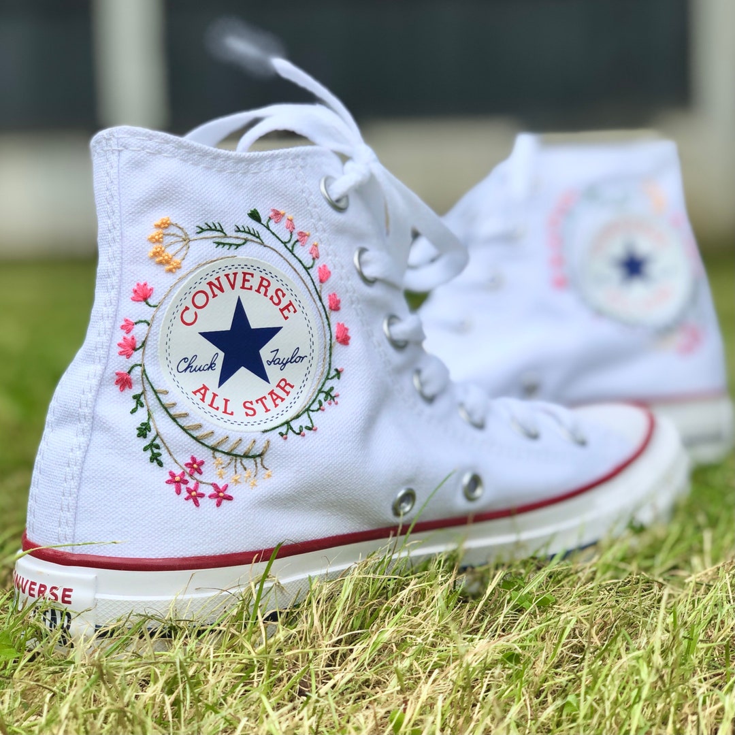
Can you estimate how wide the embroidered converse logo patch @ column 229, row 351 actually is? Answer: ~2.8 in.
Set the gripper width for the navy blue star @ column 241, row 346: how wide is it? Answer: ~1.1 in.
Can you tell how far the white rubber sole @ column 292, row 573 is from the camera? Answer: ~18.4 in.
